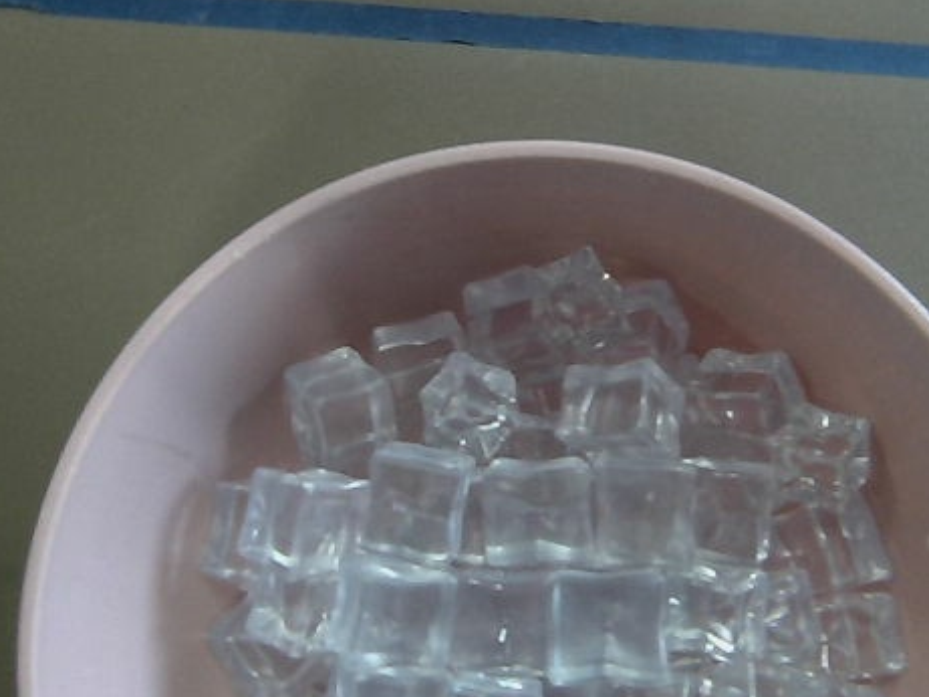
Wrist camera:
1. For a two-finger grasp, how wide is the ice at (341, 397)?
2.5 cm
